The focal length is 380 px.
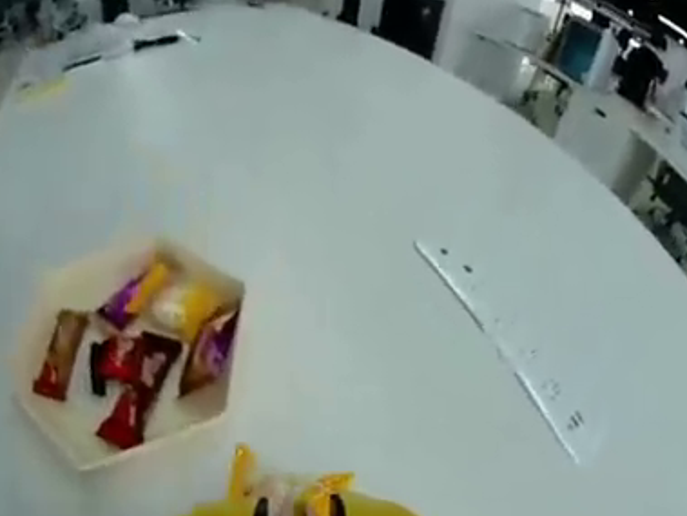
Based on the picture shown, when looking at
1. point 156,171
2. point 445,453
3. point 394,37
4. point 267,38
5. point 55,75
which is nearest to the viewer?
point 445,453

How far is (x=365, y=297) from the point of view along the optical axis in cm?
36.7

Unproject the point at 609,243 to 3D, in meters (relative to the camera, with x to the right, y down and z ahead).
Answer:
(0.463, -0.048, 0.553)

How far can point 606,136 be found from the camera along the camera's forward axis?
169.1cm

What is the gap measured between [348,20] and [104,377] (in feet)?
12.045

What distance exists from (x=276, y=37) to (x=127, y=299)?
1.047m

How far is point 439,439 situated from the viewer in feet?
0.914

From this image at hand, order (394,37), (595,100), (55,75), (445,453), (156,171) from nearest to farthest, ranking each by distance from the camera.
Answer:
(445,453) → (156,171) → (55,75) → (595,100) → (394,37)

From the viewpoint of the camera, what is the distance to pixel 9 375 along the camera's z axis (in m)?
0.238

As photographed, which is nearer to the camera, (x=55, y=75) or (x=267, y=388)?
(x=267, y=388)

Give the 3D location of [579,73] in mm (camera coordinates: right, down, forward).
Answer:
(1371, -1134, 1739)

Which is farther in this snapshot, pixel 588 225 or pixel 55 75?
pixel 55 75

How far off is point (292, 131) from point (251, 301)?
1.108 feet

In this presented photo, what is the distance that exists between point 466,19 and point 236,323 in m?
2.809

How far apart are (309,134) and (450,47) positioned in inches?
96.35

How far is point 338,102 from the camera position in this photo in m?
0.692

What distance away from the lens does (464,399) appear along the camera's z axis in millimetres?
308

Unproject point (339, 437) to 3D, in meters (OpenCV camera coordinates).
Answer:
(-0.001, 0.135, 0.268)

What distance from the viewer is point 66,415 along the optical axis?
0.225 metres

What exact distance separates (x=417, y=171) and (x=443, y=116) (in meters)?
0.264

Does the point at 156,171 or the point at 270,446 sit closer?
the point at 270,446

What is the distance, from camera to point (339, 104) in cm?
68.5

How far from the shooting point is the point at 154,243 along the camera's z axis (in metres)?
0.336
